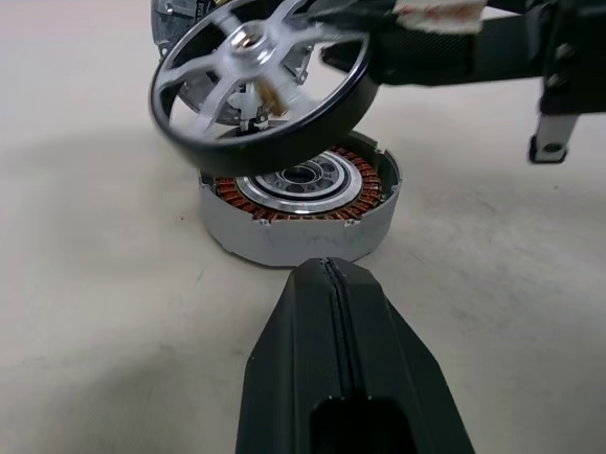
Q: What distance separates the motor housing seen at column 300, row 200 from the point at column 367, row 190? No need to be exact. Answer in a sentence.
A: I'd say 3 cm.
Q: Say the depth of the motor housing seen at column 300, row 200. No need to be exact. Tell me briefly.
A: Roughly 18 cm from the viewpoint.
Q: Say the depth of the spoked rotor seen at column 259, row 72. No need to be exact. Answer in a sentence.
A: The depth is 12 cm.
Q: how far past the point at column 137, row 388 is the point at column 359, row 162, depth-wise
No need to be exact. Tell me briefly.
A: Looks like 8 cm.
Q: From where the camera is, is the point at column 144, row 223 the more distant one compared to the point at column 519, row 188?
A: no
Q: Would the point at column 291, row 17 be farther from the viewpoint than the point at column 368, row 173?
A: no
